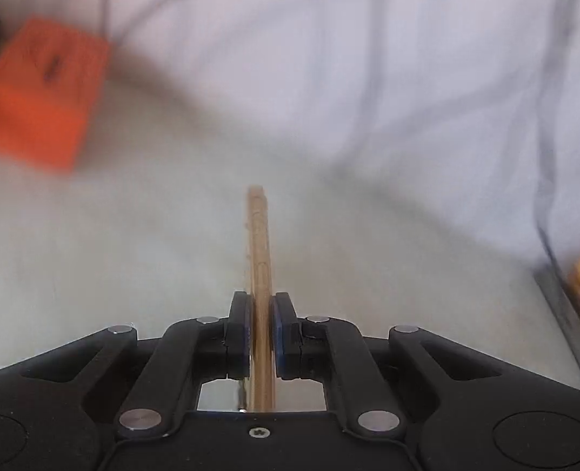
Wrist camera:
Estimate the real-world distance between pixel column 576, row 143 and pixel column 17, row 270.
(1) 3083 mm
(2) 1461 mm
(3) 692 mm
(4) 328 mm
(3) 692 mm

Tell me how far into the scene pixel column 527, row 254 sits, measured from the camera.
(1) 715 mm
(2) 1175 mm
(1) 715 mm

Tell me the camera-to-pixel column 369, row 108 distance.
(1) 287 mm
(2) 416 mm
(2) 416 mm

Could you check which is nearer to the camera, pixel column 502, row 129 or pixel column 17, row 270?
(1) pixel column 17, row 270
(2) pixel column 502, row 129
(1) pixel column 17, row 270

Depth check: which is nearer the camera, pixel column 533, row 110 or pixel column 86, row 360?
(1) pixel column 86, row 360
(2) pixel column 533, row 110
(1) pixel column 86, row 360

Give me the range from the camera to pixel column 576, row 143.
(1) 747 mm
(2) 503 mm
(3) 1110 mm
(2) 503 mm

